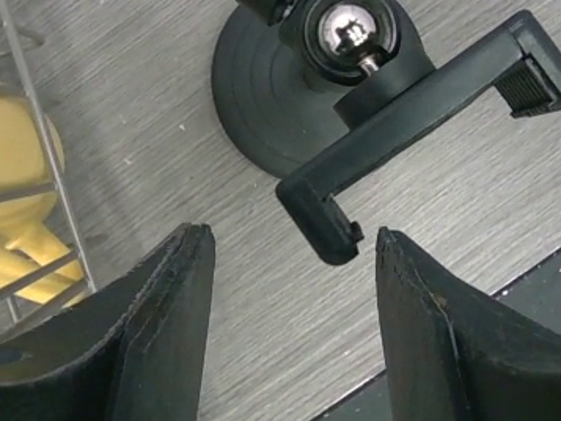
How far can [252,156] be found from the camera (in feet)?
1.06

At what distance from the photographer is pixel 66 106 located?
33.0 cm

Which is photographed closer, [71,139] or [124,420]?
[124,420]

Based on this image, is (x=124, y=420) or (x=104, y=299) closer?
(x=124, y=420)

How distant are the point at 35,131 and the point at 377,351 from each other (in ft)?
0.69

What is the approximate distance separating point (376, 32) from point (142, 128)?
0.677ft

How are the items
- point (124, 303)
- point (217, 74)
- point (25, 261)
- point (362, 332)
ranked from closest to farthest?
1. point (124, 303)
2. point (25, 261)
3. point (217, 74)
4. point (362, 332)

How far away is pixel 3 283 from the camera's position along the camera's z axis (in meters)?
0.23

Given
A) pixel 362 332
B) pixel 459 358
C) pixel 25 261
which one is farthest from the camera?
pixel 362 332

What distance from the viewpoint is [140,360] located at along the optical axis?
3.38 inches

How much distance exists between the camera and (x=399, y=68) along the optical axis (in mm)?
142

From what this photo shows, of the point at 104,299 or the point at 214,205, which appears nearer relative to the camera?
the point at 104,299

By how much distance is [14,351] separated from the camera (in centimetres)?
7.9

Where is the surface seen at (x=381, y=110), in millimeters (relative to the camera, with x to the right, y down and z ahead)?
(23, -23, 138)

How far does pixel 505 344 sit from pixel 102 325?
0.06 m

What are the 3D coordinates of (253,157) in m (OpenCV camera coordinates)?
(-0.014, -0.028, 0.323)

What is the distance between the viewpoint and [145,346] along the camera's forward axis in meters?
0.09

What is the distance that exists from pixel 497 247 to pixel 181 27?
207 mm

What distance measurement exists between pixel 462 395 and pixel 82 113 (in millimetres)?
295

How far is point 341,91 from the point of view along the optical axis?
0.31 m

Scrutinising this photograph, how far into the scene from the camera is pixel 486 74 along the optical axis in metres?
0.13

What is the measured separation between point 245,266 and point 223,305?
0.03 m

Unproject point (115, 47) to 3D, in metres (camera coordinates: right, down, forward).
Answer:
(-0.087, -0.086, 0.325)
